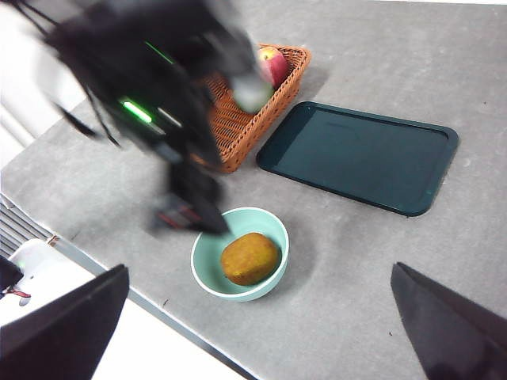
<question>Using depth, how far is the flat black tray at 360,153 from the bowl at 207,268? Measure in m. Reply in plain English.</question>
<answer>It's about 0.278 m.</answer>
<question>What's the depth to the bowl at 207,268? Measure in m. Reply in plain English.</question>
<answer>Maybe 0.442 m.</answer>
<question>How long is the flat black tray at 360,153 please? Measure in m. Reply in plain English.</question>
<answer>About 0.271 m.</answer>
